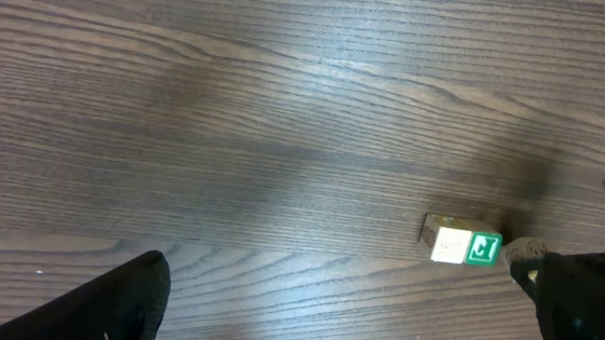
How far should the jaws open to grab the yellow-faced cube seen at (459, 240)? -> 1.6 inches
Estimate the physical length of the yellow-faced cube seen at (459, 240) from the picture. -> 2.6 inches
